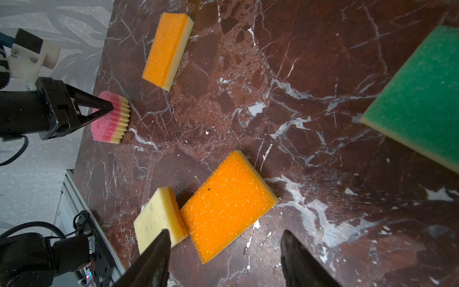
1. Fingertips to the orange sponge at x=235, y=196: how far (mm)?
84 millimetres.
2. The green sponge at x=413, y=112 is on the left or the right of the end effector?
Right.
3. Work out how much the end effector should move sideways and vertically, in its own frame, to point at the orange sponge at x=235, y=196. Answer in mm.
11 millimetres right, 40 millimetres down.
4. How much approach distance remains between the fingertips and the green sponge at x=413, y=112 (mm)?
47 millimetres.
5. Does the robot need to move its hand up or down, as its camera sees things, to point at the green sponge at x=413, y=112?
Up.
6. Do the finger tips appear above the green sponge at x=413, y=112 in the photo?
No.
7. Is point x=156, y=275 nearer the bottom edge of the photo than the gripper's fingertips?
Yes.
